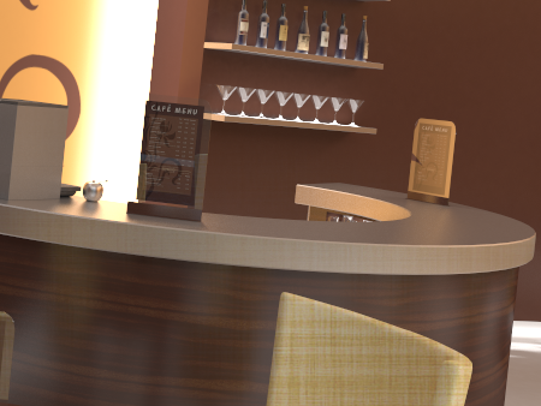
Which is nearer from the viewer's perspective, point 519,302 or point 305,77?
point 305,77

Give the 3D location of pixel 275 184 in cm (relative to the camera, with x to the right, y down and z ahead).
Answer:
(3, -12, 687)

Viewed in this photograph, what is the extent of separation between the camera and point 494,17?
301 inches

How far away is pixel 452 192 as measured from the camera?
7.69 metres

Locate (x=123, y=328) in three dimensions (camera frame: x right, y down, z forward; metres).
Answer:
(-0.48, 0.41, 3.47)

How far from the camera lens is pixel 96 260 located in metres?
3.47

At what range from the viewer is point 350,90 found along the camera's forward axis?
713cm

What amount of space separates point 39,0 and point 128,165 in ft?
4.35

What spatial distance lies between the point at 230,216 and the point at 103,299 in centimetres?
61

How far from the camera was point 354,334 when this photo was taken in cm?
289

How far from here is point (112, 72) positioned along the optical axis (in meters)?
6.79

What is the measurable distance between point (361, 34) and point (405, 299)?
139 inches

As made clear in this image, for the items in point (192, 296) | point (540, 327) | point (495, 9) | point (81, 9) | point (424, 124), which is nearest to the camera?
point (192, 296)

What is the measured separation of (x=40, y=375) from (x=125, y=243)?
1.81 feet

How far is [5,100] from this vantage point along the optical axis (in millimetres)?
3634

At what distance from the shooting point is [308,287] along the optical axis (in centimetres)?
354

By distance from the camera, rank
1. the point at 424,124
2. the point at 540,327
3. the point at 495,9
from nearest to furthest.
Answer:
the point at 424,124 < the point at 495,9 < the point at 540,327

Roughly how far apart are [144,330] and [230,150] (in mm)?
3203

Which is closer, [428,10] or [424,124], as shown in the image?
[424,124]

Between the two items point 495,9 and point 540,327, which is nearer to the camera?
point 495,9

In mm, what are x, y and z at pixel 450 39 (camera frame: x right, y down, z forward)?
(1253, -1150, 7509)

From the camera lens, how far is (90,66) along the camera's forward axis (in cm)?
664

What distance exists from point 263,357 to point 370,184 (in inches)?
155
